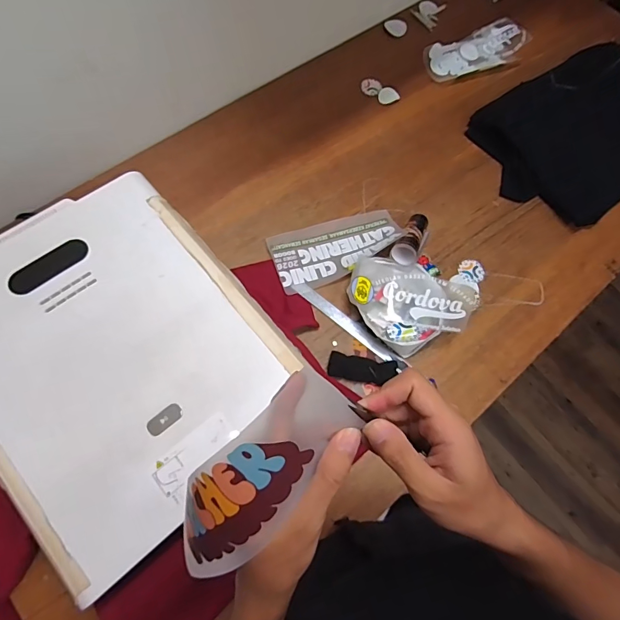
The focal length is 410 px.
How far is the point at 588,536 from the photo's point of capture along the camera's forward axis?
1.425 meters

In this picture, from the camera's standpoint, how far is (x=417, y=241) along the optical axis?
813mm

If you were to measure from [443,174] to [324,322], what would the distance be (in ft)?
1.557

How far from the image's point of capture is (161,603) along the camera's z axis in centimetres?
57.5

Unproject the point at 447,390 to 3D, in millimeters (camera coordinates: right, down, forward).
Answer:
(264, 156, 783)

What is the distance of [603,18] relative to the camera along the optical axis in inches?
48.08

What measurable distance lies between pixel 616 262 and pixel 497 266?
271mm

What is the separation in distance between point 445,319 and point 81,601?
2.255 ft

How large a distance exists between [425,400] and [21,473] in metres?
0.538

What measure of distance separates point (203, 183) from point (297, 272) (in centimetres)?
31.1

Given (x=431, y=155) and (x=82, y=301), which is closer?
(x=82, y=301)

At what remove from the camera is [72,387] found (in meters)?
0.569

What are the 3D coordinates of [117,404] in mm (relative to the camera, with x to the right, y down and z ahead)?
(-262, 129, 563)

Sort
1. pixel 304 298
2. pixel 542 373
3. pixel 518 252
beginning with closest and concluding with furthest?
pixel 304 298 → pixel 518 252 → pixel 542 373

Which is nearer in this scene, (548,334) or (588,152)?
(548,334)

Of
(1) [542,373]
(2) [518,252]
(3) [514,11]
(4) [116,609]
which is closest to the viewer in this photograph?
(4) [116,609]

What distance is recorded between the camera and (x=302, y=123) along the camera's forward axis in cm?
102.7

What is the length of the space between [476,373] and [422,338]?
122mm

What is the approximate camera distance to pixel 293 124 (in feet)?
3.367

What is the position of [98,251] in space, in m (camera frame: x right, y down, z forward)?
(-0.331, -0.091, 0.651)

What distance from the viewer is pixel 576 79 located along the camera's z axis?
3.259 feet

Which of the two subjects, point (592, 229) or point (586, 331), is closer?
point (592, 229)

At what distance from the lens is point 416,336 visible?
2.594 feet
